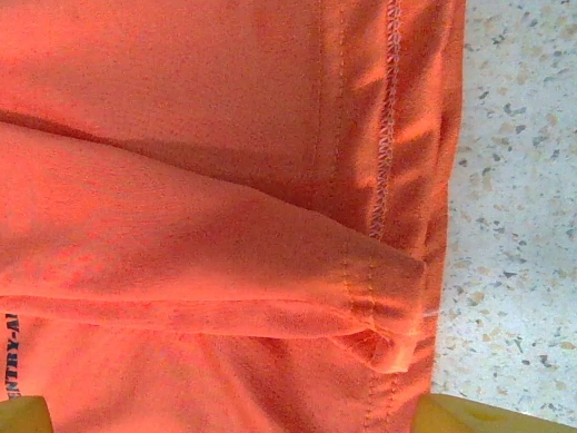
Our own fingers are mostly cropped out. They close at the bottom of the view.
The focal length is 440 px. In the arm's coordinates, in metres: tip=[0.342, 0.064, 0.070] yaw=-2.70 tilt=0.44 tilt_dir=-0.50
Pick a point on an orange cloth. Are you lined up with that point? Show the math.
Orange cloth: at (189, 178)
Where the gripper would land: (274, 341)
Gap right in the image ≈ -0.026 m
Gap up in the image ≈ 0.054 m
Image right, in the arm's axes = (cos(yaw), sin(yaw)) = (cos(-2.70), sin(-2.70)) = (-0.904, -0.427)
Image up, in the arm's axes = (-sin(yaw), cos(yaw)) = (0.427, -0.904)
Move = gap right × image right + gap up × image up = -0.026 × (-0.904, -0.427) + 0.054 × (0.427, -0.904) = (0.047, -0.038) m
Goal = tip + move = (0.342, 0.064) + (0.047, -0.038) = (0.389, 0.026) m
Length of the move = √(0.047² + (-0.038)²) = 0.060 m
Lined up (within 0.02 m)? 0.060 ≥ 0.02, so no
